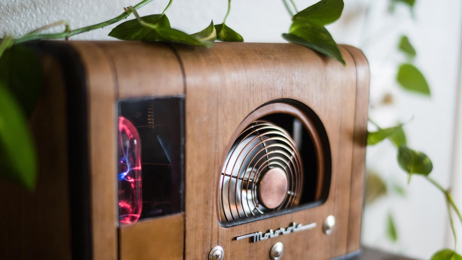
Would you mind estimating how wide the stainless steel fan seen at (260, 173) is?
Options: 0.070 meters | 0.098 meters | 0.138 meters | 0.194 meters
0.098 meters
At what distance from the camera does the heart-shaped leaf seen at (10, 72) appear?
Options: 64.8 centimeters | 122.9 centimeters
64.8 centimeters
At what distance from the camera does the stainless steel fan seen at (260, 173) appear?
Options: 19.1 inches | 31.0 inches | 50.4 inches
31.0 inches
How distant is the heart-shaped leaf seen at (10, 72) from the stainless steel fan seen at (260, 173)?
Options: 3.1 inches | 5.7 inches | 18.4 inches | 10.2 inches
10.2 inches
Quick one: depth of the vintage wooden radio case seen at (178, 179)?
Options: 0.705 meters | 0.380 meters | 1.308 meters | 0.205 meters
0.705 meters
